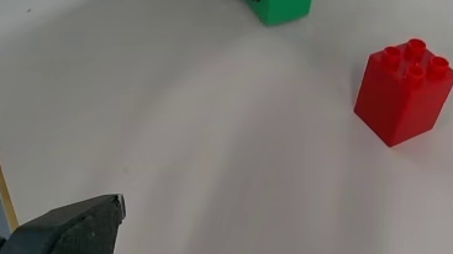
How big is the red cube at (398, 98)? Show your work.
Actual size ≈ 5.0 cm
Endpoints: (380, 138), (424, 44)
Size in pixels = √((424 - 380)² + (138 - 44)²) = 104 px
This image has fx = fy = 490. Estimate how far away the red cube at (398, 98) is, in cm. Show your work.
Distance = focal length · actual size / size in pixels = 490 · 5.0 / 104 = 23.6 cm
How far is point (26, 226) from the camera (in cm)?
7.8
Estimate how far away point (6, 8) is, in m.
0.299
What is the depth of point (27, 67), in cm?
26.5
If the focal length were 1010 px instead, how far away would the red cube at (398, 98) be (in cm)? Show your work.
Distance = focal length · actual size / size in pixels = 1010 · 5.0 / 104 = 48.6 cm
